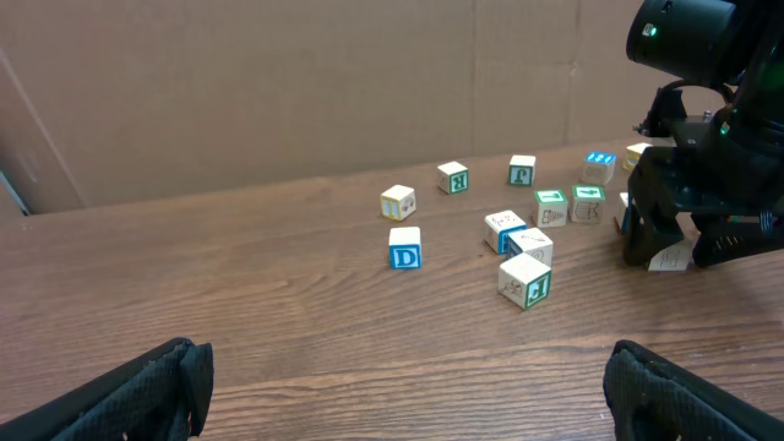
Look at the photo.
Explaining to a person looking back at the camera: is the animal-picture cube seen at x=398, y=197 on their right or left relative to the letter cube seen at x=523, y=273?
Right.

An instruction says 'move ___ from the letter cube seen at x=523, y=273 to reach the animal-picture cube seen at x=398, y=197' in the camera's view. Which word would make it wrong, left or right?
Right.

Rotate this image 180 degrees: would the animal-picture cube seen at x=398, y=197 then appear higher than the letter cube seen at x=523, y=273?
No.

